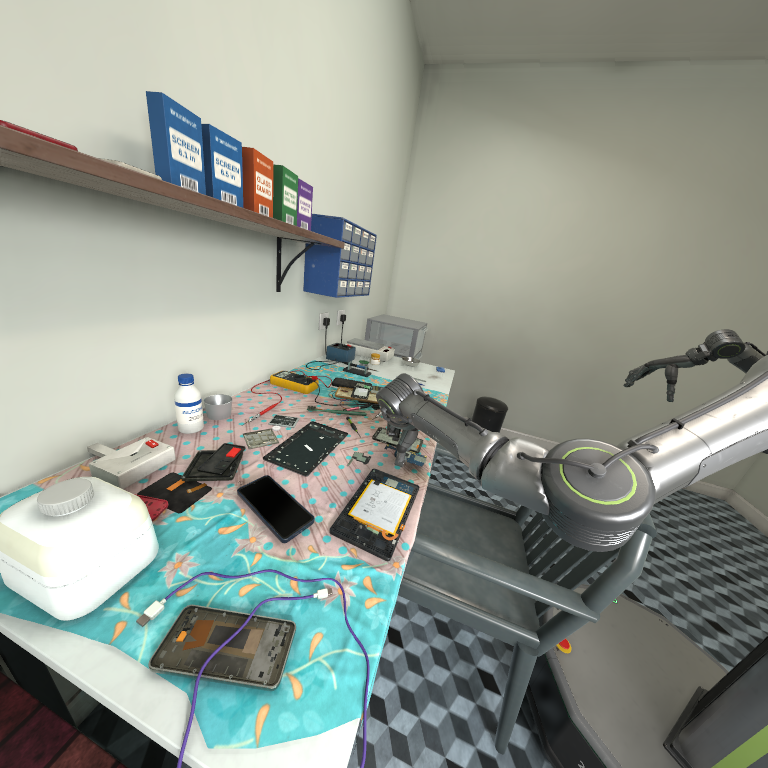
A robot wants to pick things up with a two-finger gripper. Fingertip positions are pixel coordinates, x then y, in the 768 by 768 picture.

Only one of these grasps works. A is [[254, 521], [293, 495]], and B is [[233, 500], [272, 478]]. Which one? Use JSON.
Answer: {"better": "A", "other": "off_balance"}

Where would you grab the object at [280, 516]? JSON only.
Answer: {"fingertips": [[252, 520], [294, 495]]}

